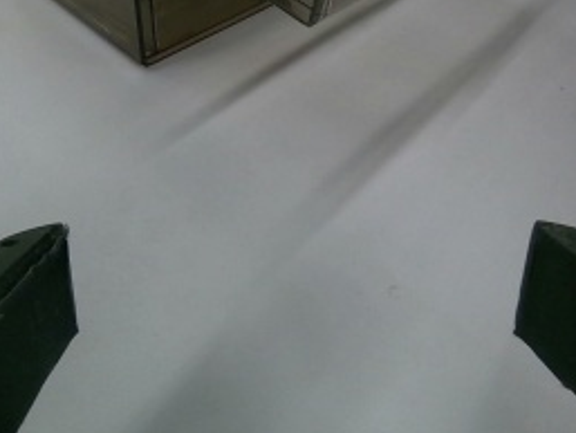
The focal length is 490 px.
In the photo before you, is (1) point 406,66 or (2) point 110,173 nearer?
(2) point 110,173

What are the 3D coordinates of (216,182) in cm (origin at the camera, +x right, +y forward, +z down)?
(-2.8, 18.9, -1.3)

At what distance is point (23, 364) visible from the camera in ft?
0.229

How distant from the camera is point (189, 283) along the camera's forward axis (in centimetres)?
16.2

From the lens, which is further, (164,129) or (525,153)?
(525,153)

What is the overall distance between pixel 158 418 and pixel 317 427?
4.6cm

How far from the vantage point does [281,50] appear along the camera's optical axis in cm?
24.5

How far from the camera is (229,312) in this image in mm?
158

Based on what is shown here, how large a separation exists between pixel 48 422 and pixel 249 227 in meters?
0.089

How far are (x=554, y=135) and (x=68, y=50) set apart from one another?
0.232 m

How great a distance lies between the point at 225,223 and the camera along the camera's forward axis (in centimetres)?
17.9

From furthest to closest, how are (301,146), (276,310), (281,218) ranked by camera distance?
(301,146), (281,218), (276,310)

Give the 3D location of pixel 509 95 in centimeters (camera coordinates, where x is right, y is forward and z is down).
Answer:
(10.9, 24.8, -6.0)

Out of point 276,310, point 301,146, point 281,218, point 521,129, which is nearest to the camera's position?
point 276,310

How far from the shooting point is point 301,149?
20.6cm

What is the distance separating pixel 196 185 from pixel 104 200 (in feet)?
0.115

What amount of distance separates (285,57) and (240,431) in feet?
0.575

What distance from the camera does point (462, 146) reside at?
22.1 cm

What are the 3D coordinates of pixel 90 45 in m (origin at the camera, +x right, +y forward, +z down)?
(-0.096, 0.227, -0.083)

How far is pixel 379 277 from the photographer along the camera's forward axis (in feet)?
0.575

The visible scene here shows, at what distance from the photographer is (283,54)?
0.242 meters

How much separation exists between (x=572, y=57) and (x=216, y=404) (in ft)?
0.862
